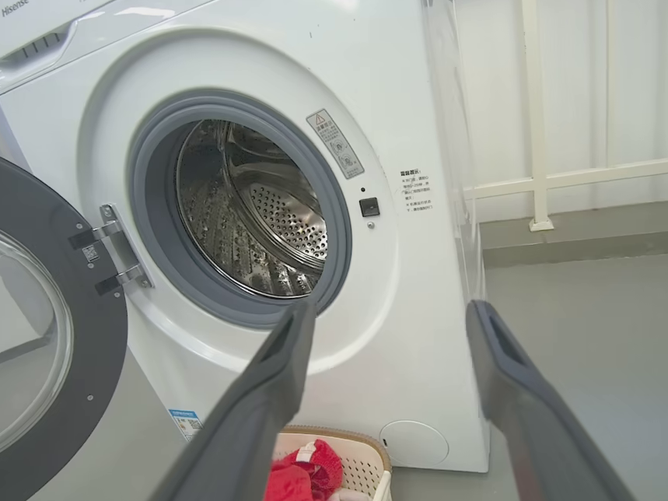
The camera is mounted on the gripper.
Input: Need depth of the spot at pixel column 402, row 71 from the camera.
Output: 337 millimetres
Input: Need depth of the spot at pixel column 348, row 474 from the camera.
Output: 534 millimetres
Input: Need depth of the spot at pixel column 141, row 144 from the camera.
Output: 492 millimetres
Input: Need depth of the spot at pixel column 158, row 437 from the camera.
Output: 840 millimetres
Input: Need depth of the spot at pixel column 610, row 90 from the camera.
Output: 890 millimetres
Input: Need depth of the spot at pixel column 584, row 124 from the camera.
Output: 963 millimetres
